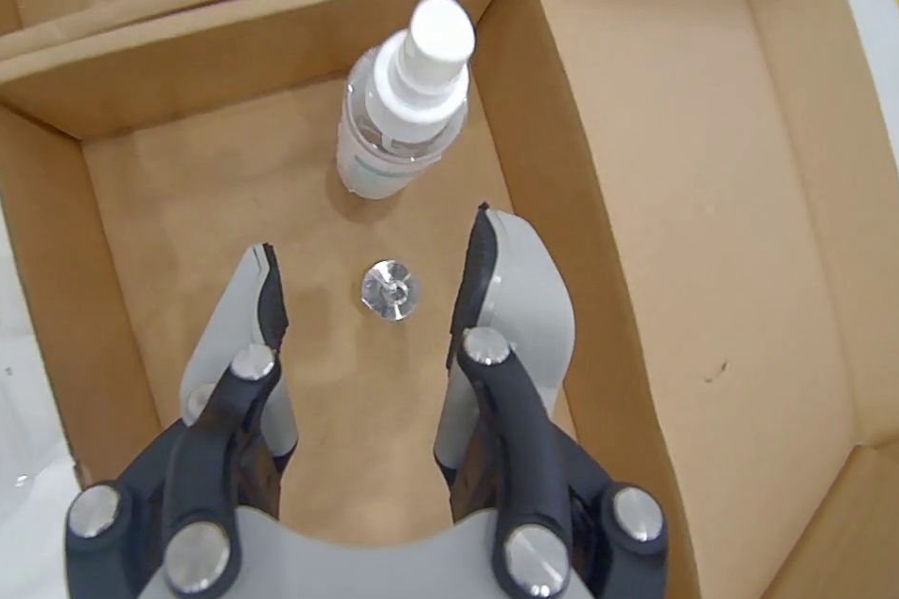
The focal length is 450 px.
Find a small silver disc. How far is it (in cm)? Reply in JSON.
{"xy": [390, 287], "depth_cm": 23.2}
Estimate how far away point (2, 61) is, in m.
0.154
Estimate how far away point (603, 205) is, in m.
0.182
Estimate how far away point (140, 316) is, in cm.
21.9
